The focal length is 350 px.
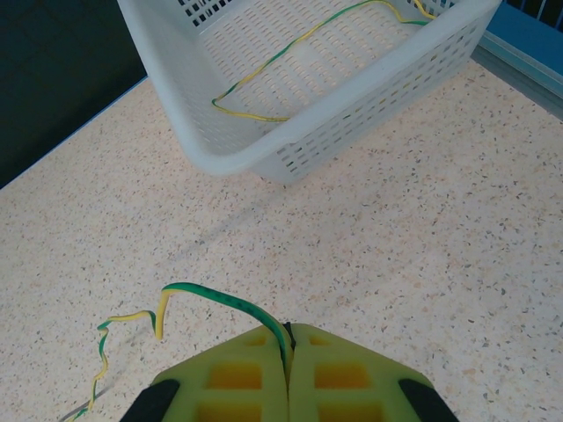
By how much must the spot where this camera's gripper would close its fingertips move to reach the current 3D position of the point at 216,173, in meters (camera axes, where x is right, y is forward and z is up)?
(-0.042, 0.121, 0.060)

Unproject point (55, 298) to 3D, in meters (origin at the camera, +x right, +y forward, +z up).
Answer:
(-0.244, 0.367, -0.090)

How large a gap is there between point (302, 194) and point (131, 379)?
21.9 centimetres

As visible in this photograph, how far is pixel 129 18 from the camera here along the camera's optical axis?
327 mm

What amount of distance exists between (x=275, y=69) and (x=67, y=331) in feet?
1.134

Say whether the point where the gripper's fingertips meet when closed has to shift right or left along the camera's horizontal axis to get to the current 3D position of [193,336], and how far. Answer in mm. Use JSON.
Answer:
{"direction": "left", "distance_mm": 77}

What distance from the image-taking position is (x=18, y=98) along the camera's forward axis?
440 millimetres

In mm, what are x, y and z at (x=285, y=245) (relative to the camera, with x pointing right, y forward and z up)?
(2, 293, -26)

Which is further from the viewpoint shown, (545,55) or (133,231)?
(133,231)

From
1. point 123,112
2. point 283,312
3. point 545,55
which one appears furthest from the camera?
point 123,112

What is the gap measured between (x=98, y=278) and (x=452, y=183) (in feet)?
1.138

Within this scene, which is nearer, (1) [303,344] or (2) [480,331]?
(1) [303,344]

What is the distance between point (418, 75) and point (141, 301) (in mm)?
306

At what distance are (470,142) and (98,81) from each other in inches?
18.36

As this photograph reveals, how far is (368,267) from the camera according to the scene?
26.1cm

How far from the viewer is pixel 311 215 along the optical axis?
0.966 ft

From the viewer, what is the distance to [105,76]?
468 mm

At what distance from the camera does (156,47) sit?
0.300 m

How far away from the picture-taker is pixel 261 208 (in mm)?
316

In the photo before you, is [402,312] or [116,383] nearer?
[402,312]

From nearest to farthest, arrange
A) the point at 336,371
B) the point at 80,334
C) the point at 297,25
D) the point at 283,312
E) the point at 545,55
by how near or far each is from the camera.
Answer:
1. the point at 336,371
2. the point at 283,312
3. the point at 545,55
4. the point at 80,334
5. the point at 297,25

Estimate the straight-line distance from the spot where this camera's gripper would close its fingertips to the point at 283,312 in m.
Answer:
0.183

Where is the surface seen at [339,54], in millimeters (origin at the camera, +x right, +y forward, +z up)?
(57, 345, 161)

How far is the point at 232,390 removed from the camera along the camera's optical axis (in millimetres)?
60

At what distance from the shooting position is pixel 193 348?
28.7 centimetres

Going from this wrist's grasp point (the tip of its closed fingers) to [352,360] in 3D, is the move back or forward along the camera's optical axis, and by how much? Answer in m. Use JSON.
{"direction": "back", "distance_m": 0.022}

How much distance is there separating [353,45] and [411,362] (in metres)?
0.293
